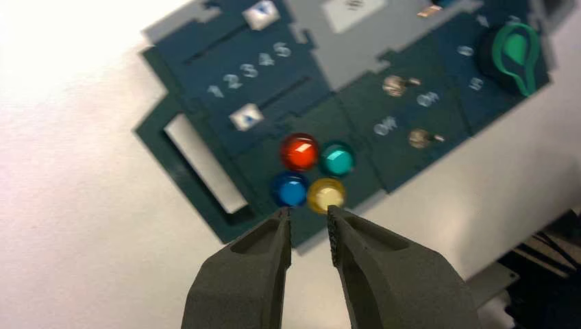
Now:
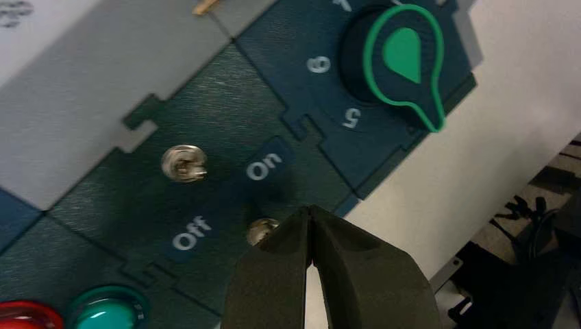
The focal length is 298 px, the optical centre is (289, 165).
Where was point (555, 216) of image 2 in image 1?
out of view
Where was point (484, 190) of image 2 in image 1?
[545, 192]
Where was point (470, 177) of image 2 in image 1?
[533, 177]
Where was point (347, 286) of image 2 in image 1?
on the gripper
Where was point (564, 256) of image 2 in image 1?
out of view
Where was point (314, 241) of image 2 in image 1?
on the gripper
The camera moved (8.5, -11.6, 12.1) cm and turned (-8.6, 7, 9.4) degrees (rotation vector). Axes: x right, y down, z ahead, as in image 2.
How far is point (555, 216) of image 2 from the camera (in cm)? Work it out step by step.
In image 1: out of view, so can't triangulate
Depth ≈ 29.6 cm
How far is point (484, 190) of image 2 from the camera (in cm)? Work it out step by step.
In image 1: (545, 192)
Lens distortion: small
Without the rotation = (545, 192) rotated by (8.6, -7, -9.4) degrees = (487, 111)
Parallax in y = 111 - 190 = -79 px
Pixels from centre = 111 - 165 = -54 px
Depth = (focal length × move down - pixels from centre × move ahead) / parallax = (298 × (-11.6) - (-54) × 12.1) / (-79) = (-3456.8 - (-653.4)) / (-79) = -2803.4 / (-79) = 35.5 cm
